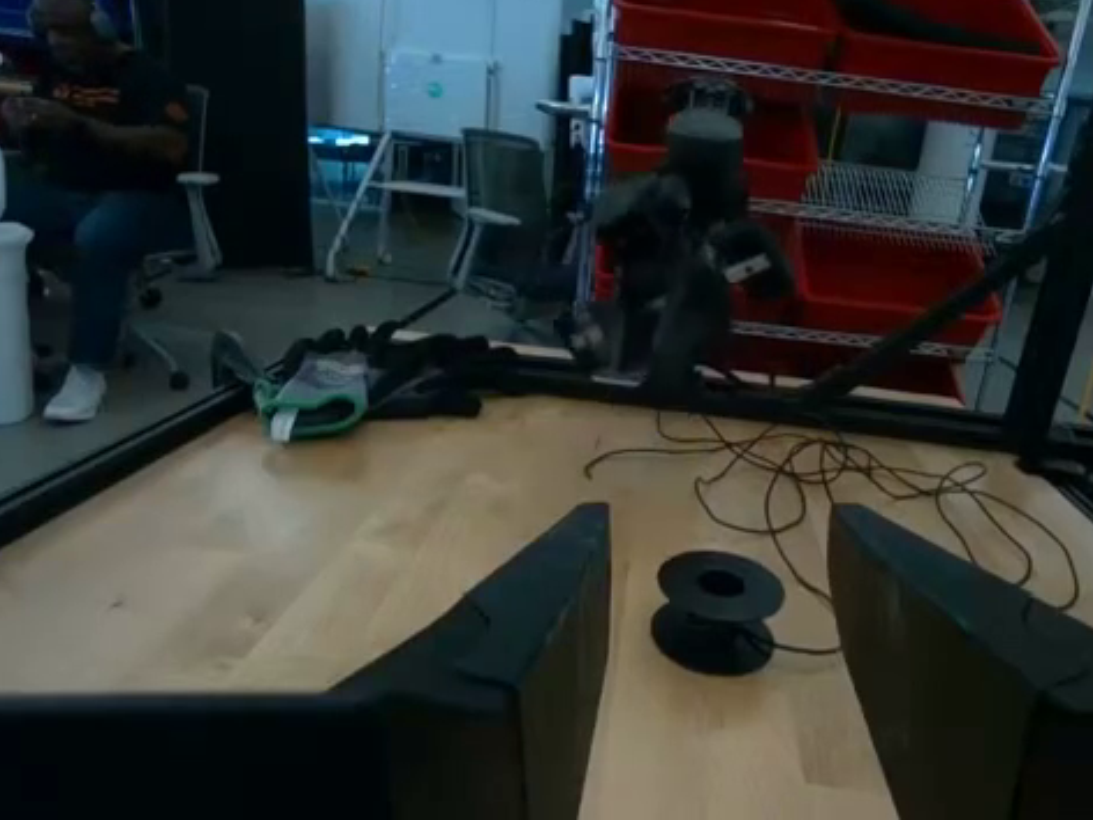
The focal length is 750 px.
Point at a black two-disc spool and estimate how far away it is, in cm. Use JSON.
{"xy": [725, 591], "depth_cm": 40.1}
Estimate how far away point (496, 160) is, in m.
3.380
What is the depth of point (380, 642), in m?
0.366
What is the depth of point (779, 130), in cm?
190.4
